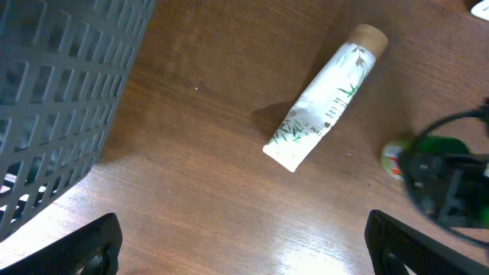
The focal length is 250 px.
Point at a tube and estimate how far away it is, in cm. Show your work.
Position in the image: (316, 111)
Opposite edges: (279, 163), (376, 29)
Size in pixels = √((376 - 279)² + (163 - 29)²) = 165 px
Real size ≈ 20.6 cm
Distance from the camera = focal length × real size / size in pixels = 250 × 20.6 / 165 = 31.2 cm
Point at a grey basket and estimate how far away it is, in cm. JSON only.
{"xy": [70, 40], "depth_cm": 17.8}
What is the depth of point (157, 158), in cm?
36.6
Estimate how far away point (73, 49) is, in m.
0.188
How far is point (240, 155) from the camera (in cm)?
37.0
